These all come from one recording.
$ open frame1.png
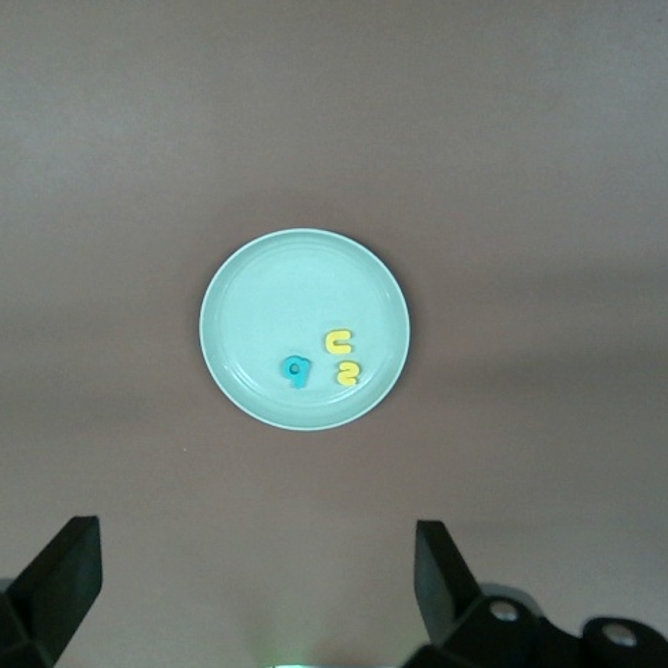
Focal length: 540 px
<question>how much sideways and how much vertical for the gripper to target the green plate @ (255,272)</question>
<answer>You'd go 0.027 metres left and 0.080 metres up.</answer>
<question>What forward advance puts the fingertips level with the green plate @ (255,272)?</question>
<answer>0.362 metres along the approach axis.</answer>
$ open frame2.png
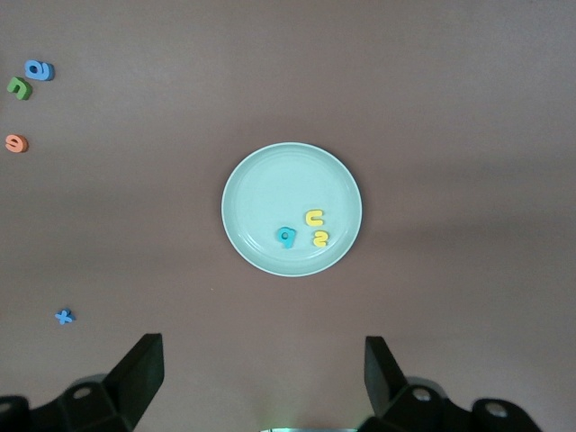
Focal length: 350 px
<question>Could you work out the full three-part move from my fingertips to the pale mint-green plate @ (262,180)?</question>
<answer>Approximately 0.026 metres left, 0.073 metres up and 0.348 metres forward.</answer>
